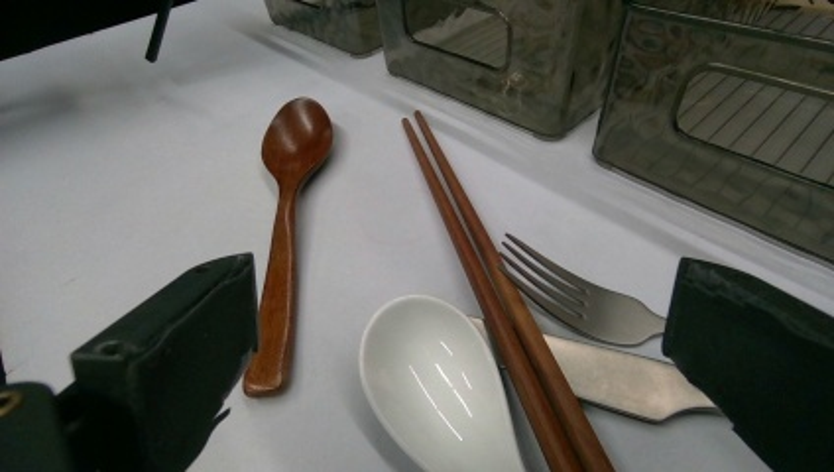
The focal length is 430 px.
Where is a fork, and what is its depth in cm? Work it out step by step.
Position in the image: (608, 317)
Opposite edges: (506, 264), (650, 338)
Size in pixels = sqrt((650 - 506)^2 + (338 - 264)^2) = 162 px
True size: about 5.9 cm
Depth = focal length * true size / size in pixels = 430 * 5.9 / 162 = 15.7 cm
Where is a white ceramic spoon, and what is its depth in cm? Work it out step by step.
Position in the image: (433, 386)
Opposite edges: (371, 406), (497, 374)
Size in pixels = sqrt((497 - 371)^2 + (406 - 374)^2) = 130 px
True size: about 4.1 cm
Depth = focal length * true size / size in pixels = 430 * 4.1 / 130 = 13.6 cm
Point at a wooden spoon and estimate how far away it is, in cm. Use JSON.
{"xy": [299, 132], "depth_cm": 23.9}
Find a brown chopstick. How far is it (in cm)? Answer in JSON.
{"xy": [565, 406], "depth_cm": 12.6}
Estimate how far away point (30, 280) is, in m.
0.209
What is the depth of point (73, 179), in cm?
26.7
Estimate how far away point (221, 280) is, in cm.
7.4
